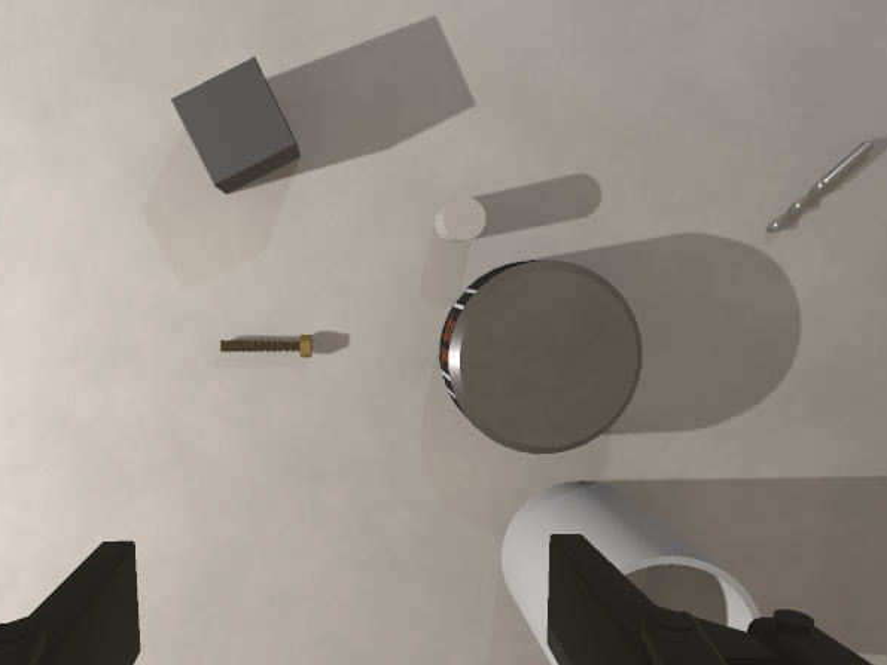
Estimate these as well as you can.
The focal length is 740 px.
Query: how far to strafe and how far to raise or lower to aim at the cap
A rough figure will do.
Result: Right: 5 centimeters, up: 7 centimeters
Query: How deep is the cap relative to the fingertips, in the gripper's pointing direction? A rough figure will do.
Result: 20 centimeters
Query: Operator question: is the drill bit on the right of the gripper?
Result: Yes
